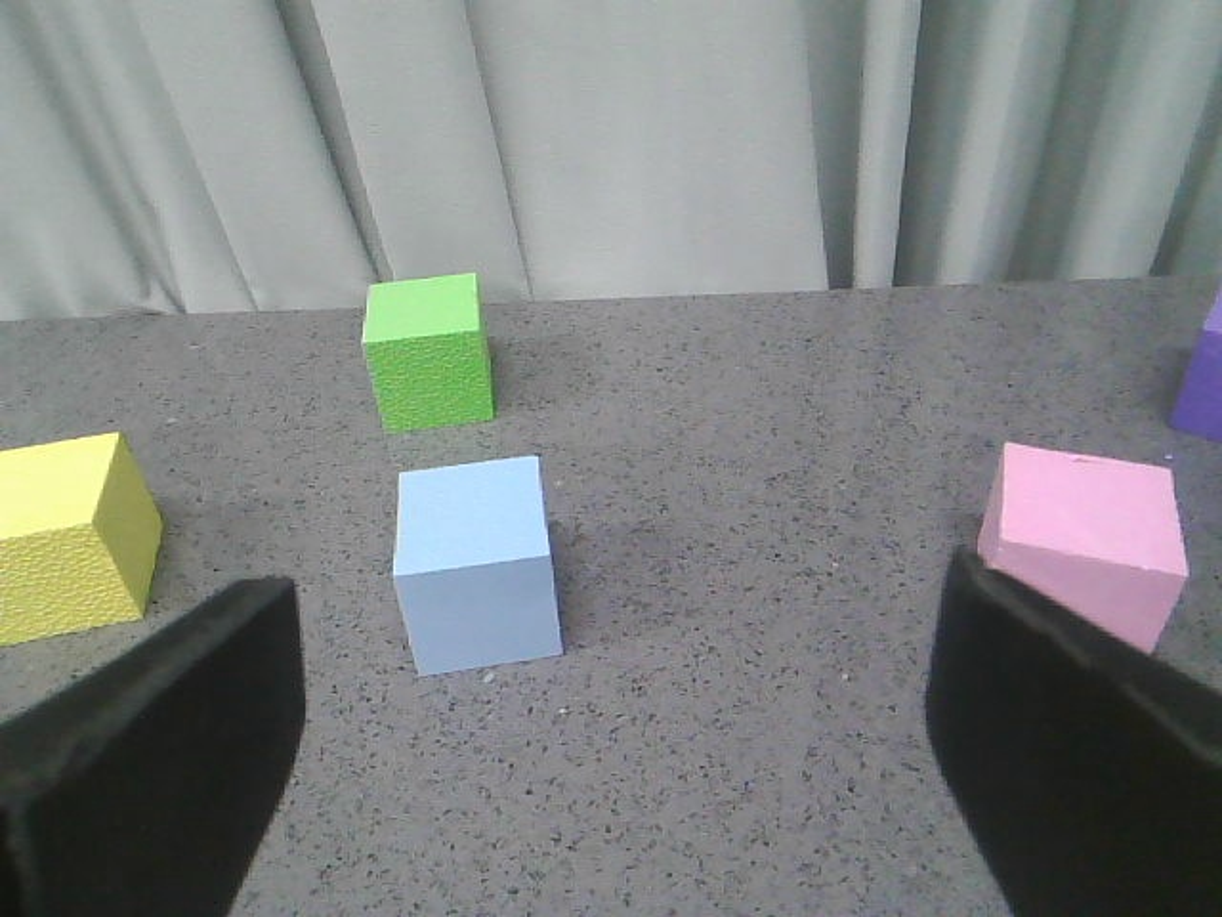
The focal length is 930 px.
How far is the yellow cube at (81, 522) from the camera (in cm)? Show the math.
Physical size ~ 8.4 cm
Edge pixels: (81, 438), (81, 629)
Apparent size = 629 - 438 = 191 px
Depth = focal length * physical size / apparent size = 930 * 8.4 / 191 = 40.9 cm
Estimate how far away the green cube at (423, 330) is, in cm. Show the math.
Physical size ~ 8.2 cm
Edge pixels: (417, 278), (435, 425)
Apparent size = sqrt((435 - 417)**2 + (425 - 278)**2) = 148 px
Depth = focal length * physical size / apparent size = 930 * 8.2 / 148 = 51.5 cm
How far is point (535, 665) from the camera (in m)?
0.39
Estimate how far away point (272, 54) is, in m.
0.53
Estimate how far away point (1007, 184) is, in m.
0.59
